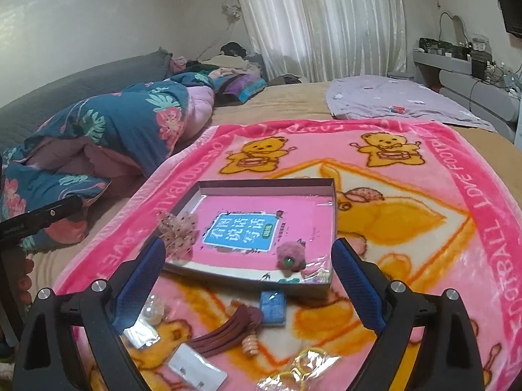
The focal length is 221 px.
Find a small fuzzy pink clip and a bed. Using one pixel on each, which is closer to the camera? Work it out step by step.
Small fuzzy pink clip: at (292, 256), depth ≈ 27.5 cm
Bed: at (286, 103), depth ≈ 111.2 cm
Compare the depths: 27.5 < 111.2
Answer: small fuzzy pink clip
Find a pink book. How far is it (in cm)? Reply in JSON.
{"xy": [243, 232], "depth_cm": 37.5}
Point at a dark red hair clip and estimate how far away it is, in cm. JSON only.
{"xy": [225, 334], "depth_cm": 20.8}
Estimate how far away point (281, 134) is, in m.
0.702
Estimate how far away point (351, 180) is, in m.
0.435
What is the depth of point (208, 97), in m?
1.106
